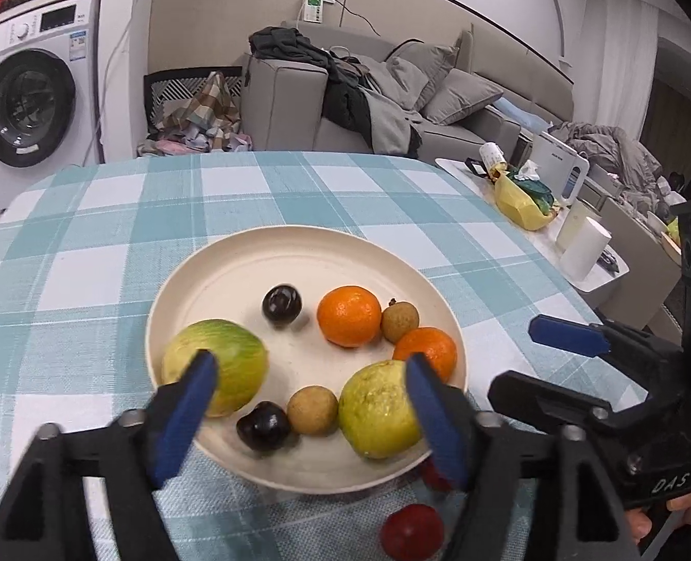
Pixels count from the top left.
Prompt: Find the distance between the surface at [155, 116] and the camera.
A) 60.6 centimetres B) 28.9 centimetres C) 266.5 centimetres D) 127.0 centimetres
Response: D

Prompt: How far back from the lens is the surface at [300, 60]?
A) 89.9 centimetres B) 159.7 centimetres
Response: A

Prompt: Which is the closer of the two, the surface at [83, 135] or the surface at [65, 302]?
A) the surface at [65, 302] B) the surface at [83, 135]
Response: A

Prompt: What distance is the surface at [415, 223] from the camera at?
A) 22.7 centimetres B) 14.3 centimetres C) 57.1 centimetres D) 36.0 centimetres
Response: D

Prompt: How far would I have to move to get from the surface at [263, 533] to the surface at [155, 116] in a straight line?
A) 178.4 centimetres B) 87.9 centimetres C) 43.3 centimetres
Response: A

